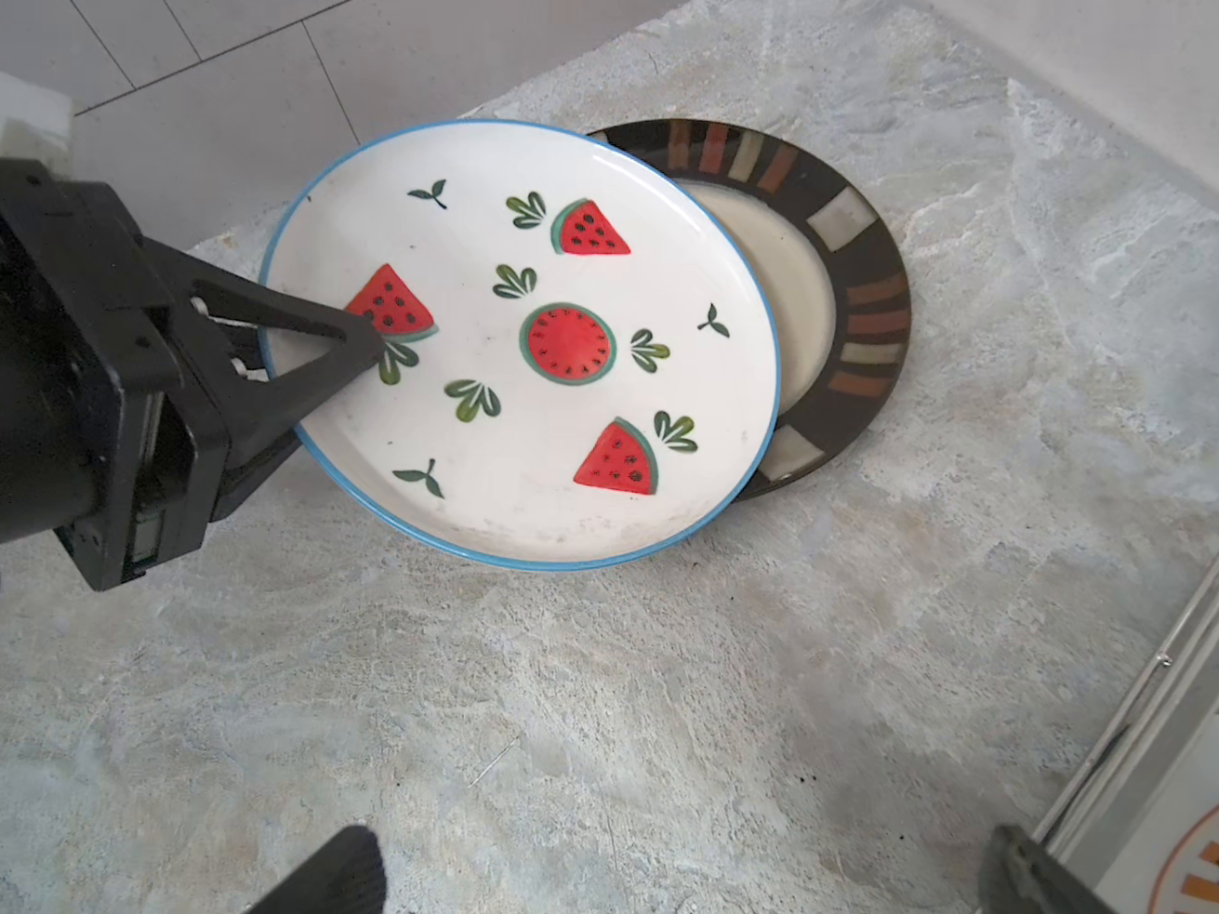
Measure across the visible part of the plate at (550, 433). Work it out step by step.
True size ~ 20.1 cm
Edge pixels: (473, 122), (583, 568)
Size in pixels = sqrt((583 - 473)**2 + (568 - 122)**2) = 459 px
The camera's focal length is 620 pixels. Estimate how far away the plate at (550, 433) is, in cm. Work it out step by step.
Depth = focal length * true size / size in pixels = 620 * 20.1 / 459 = 27.2 cm
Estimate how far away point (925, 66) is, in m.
0.409
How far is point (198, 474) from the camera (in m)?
0.177
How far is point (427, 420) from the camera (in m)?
0.239
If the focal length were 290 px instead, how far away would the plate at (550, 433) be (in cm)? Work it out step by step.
Depth = focal length * true size / size in pixels = 290 * 20.1 / 459 = 12.7 cm
